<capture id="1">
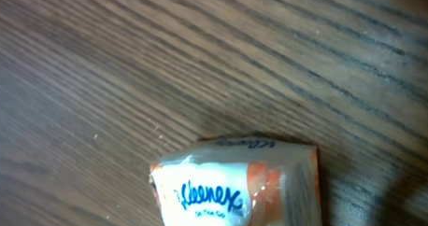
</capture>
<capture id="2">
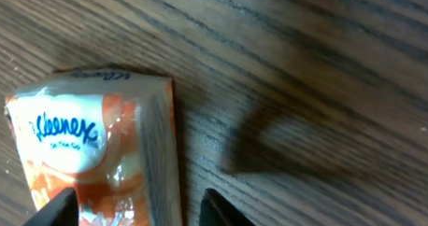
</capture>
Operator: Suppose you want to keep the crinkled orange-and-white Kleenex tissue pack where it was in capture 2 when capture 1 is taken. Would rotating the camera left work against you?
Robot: yes
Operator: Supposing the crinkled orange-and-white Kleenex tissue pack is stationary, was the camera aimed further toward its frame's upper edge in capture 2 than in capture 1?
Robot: no
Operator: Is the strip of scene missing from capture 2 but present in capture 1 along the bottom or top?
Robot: top
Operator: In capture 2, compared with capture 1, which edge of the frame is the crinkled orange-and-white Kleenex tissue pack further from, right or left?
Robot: right
